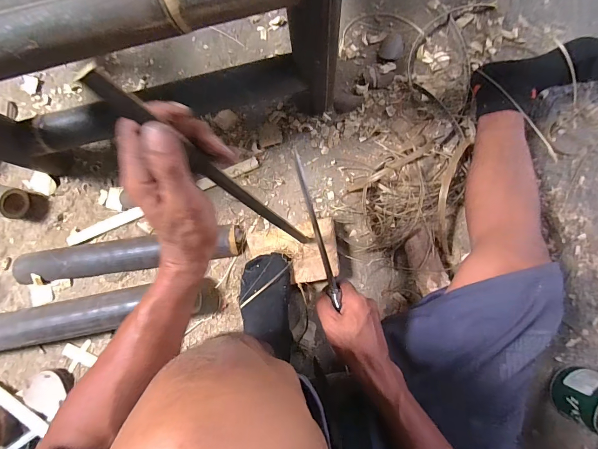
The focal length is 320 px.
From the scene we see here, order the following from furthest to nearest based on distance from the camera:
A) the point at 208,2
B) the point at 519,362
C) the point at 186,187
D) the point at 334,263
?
1. the point at 334,263
2. the point at 519,362
3. the point at 208,2
4. the point at 186,187

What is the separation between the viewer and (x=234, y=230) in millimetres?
663

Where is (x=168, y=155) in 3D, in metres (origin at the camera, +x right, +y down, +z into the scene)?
(-0.094, -0.050, 0.231)

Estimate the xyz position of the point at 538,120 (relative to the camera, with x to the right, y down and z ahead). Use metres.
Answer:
(0.490, -0.213, 0.656)

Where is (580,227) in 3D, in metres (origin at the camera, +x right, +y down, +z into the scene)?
(0.550, 0.005, 0.627)

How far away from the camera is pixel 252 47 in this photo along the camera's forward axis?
0.701 m

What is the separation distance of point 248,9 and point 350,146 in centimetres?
35.3

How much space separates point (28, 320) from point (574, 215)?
3.503 ft

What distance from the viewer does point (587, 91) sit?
0.648 meters

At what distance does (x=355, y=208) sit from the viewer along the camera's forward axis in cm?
66.0

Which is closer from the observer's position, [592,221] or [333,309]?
[333,309]

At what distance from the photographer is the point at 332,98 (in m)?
0.665

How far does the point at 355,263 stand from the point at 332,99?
1.122 ft

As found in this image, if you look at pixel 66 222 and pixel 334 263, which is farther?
pixel 66 222

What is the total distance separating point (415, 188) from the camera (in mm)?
641

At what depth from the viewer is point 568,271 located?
62.2cm

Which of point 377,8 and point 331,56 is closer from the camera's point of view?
point 331,56

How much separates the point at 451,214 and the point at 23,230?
91.5 cm

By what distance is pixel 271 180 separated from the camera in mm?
675

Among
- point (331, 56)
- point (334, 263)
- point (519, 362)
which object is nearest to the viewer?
point (519, 362)

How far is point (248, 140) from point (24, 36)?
38.6cm

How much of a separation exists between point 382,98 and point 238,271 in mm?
472

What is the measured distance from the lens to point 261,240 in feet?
2.053
